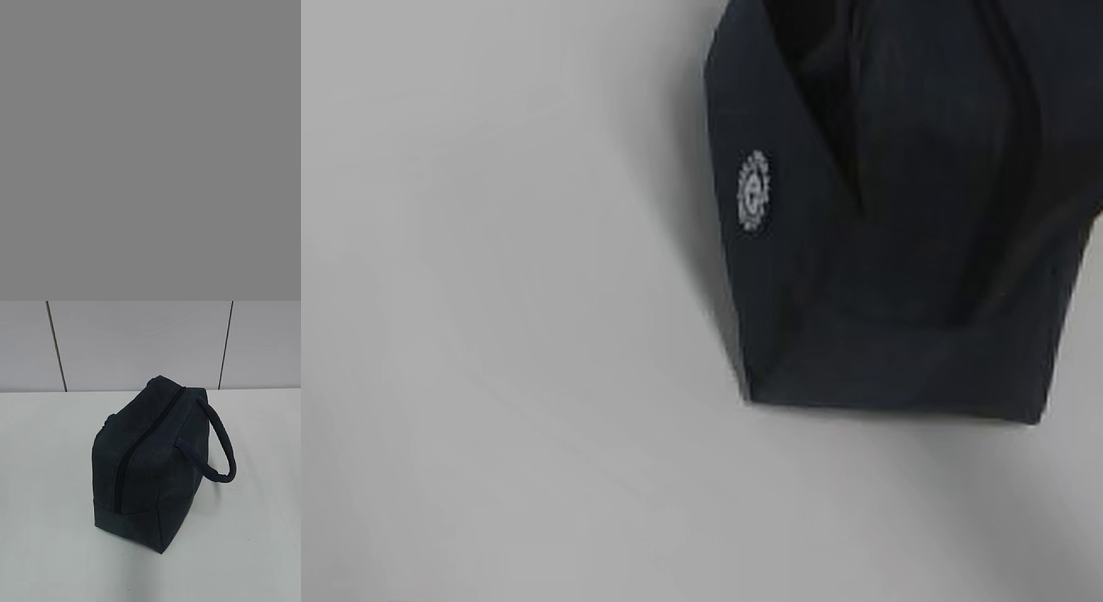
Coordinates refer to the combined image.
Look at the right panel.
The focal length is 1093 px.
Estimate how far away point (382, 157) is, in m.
0.496
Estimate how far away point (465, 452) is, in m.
0.408
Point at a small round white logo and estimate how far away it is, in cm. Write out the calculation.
Position in the image: (756, 189)
Edges: (754, 150), (754, 231)
Span in pixels = 231 − 150 = 81 px
Actual span ≈ 3.1 cm
Depth = focal length × actual span / span in pixels = 1093 × 3.1 / 81 = 41.8 cm
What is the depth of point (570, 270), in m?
0.459
